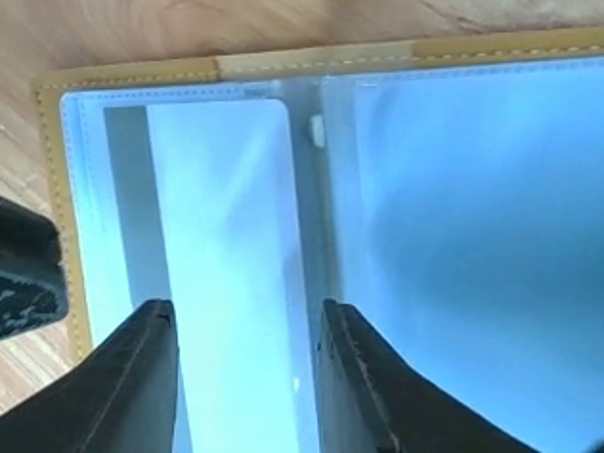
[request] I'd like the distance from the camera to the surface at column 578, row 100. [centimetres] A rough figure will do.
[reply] Relative to the camera, the surface at column 578, row 100 sits at a depth of 14 cm.
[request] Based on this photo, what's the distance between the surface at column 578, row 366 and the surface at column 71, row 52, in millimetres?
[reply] Going straight from the surface at column 578, row 366 to the surface at column 71, row 52 covers 133 mm.
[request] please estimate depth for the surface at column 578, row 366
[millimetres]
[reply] The surface at column 578, row 366 lies at roughly 148 mm from the camera.
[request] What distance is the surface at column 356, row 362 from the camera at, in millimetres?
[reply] The z-distance from the camera to the surface at column 356, row 362 is 108 mm.
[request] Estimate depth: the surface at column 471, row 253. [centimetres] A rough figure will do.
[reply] The distance between the lens and the surface at column 471, row 253 is 15 cm.
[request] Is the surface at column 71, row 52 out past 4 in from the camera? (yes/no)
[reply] Yes
